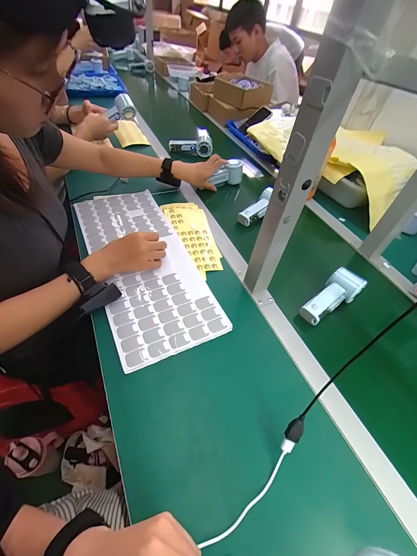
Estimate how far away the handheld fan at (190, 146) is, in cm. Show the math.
Edge pixels: (168, 142), (212, 142)
Actual size ≈ 15.0 cm
Apparent size = 212 - 168 = 44 px
Focal length ≈ 260 px
Distance = focal length · actual size / apparent size = 260 · 15.0 / 44 = 88.6 cm
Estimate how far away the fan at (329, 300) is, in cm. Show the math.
Edge pixels: (355, 273), (309, 323)
Actual size ≈ 13.3 cm
Apparent size = √((355 - 309)² + (323 - 273)²) = 68 px
Distance = focal length · actual size / apparent size = 260 · 13.3 / 68 = 50.9 cm
